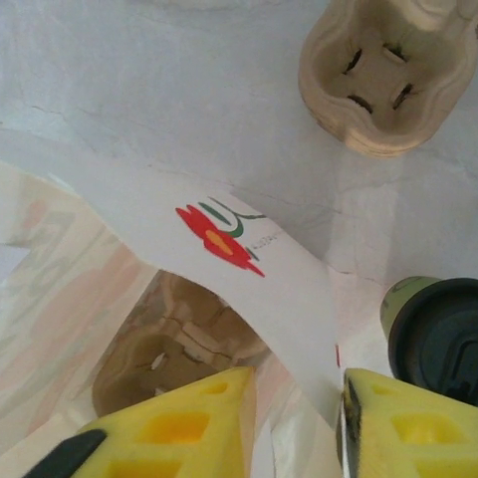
[INFO] left or right from the jaws to the takeout coffee @ x=462, y=344: right
[INFO] approach-axis distance from fingertips to the takeout coffee @ x=462, y=344 (m): 0.110
